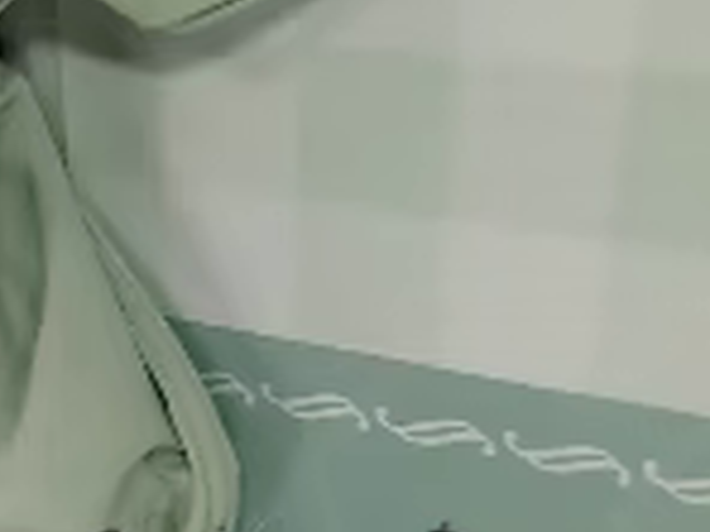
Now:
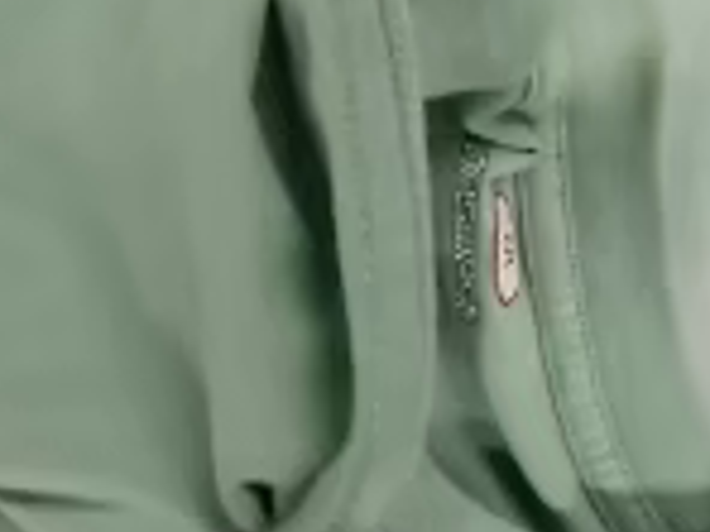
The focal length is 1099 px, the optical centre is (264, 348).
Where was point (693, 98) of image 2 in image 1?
out of view
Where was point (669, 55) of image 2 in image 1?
out of view
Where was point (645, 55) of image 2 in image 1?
out of view
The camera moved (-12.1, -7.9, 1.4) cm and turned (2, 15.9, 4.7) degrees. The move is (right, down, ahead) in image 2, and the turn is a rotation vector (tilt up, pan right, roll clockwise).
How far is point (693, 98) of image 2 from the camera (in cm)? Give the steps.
In image 1: out of view, so can't triangulate
Estimated depth ≈ 22.3 cm
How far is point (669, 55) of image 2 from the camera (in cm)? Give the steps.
In image 1: out of view, so can't triangulate
Estimated depth ≈ 22.1 cm
